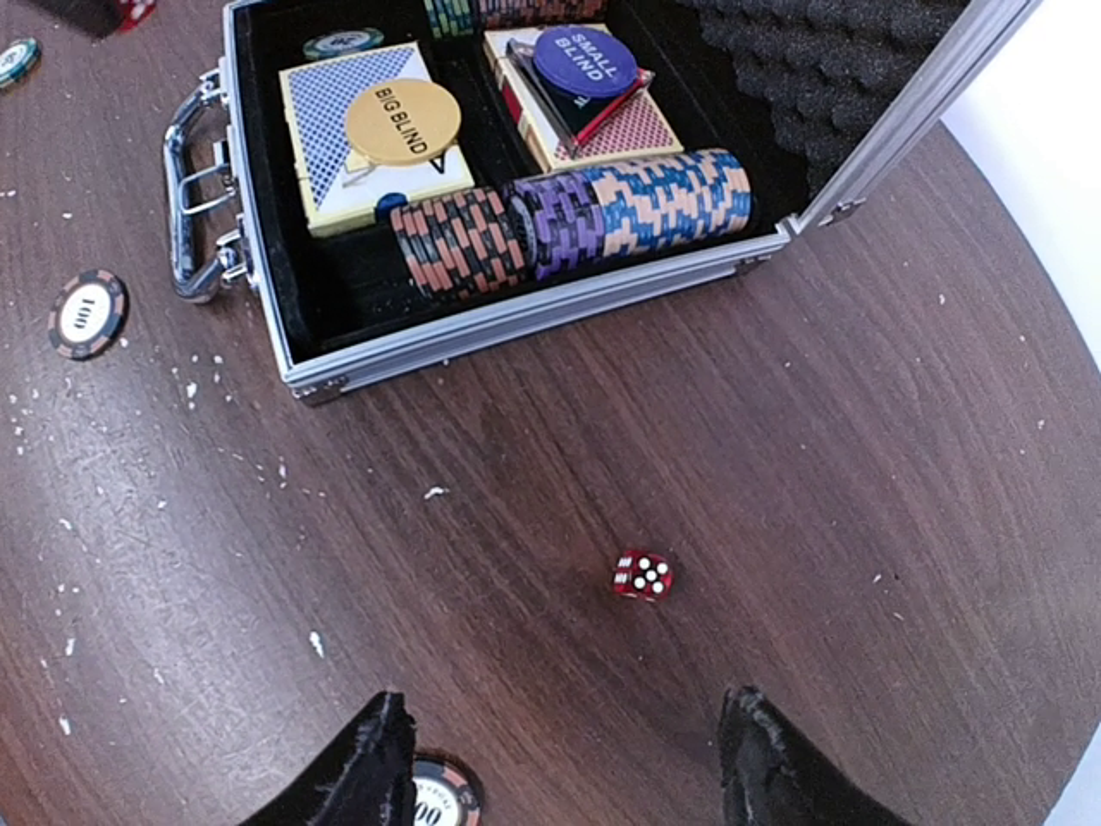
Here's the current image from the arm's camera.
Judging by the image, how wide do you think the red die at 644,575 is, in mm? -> 20 millimetres.
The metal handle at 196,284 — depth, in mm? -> 183 millimetres.
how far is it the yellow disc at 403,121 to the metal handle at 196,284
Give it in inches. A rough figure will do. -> 4 inches.
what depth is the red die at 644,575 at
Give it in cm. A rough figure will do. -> 19 centimetres.
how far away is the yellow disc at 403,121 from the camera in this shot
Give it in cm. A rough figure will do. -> 21 centimetres.
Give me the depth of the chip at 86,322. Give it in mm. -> 183 millimetres.
